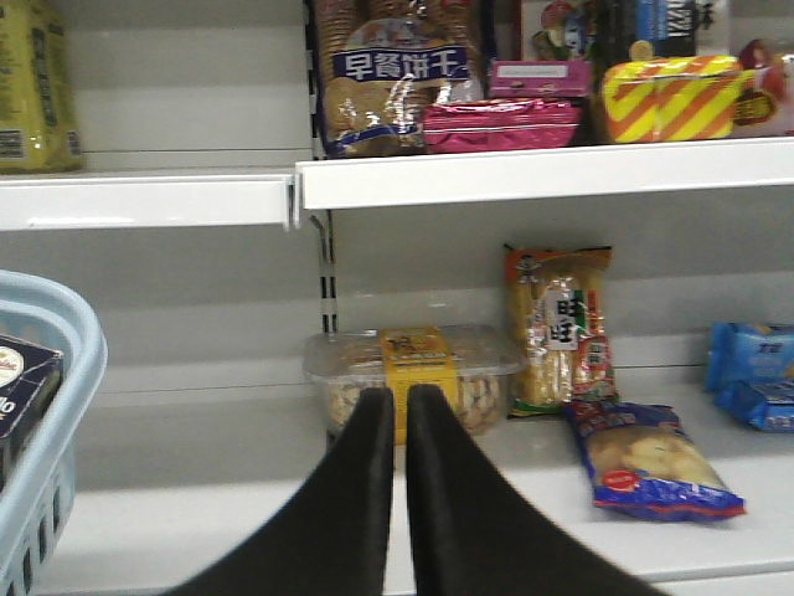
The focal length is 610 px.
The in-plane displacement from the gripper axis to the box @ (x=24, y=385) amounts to 6 inches left and 3 inches down.
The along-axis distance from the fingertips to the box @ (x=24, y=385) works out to 6 inches.
